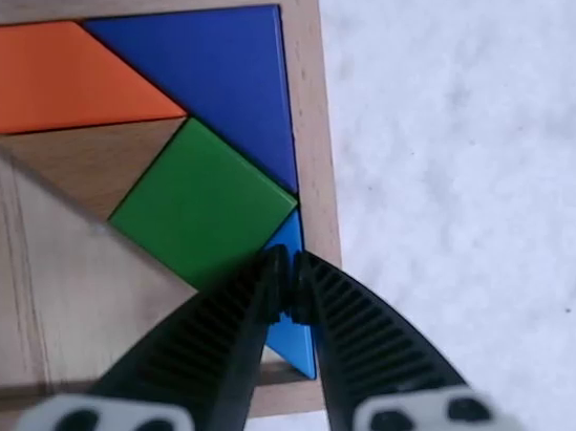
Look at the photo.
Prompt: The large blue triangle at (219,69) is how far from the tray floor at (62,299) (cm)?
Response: ~7.9 centimeters

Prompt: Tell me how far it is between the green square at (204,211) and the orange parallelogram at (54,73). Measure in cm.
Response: Just about 5.0 centimeters.

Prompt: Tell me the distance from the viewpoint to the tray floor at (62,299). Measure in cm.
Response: It's 14.1 centimeters away.

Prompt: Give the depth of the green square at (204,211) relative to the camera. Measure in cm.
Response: About 13.1 centimeters.

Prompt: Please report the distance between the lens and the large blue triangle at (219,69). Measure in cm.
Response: I'd say 12.5 centimeters.

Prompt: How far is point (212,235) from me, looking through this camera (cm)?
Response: Approximately 13.2 centimeters.

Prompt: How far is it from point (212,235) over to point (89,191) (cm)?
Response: They're about 3.4 centimeters apart.

